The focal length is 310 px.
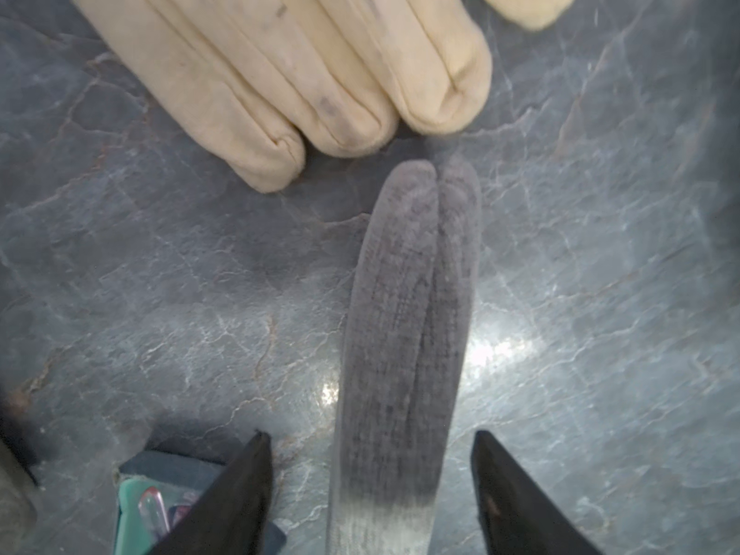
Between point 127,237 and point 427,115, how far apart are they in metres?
0.120

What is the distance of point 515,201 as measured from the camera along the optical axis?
12.2 centimetres

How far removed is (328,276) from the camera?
0.128m

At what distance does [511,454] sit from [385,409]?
0.383ft

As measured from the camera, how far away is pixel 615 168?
4.71 inches

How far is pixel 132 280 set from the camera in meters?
0.126

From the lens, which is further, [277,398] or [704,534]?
[704,534]

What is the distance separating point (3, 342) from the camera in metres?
0.131

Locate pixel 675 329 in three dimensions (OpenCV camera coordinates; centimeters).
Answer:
(13.5, 2.2, 14.0)

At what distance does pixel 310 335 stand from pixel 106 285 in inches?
3.37

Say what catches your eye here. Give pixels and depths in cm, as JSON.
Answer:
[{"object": "glove", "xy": [301, 72], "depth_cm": 9.5}]

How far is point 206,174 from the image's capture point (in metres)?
0.115

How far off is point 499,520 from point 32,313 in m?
0.184

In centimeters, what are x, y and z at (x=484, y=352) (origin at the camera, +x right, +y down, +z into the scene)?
(5.1, 3.1, 14.0)

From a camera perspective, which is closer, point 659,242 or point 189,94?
point 189,94

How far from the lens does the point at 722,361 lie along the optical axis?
14.6cm

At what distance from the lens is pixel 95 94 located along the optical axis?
0.348 ft

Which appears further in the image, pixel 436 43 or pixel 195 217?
pixel 195 217
